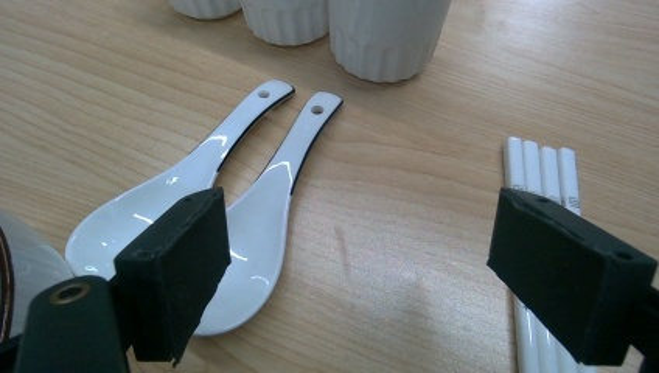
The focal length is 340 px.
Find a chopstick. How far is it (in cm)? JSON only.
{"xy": [541, 168], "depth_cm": 16.2}
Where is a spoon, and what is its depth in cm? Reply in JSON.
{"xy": [257, 215], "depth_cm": 14.8}
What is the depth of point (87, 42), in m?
0.221
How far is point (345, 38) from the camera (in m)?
0.177
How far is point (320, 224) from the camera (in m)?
0.157
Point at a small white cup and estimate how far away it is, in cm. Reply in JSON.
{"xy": [286, 22], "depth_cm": 19.2}
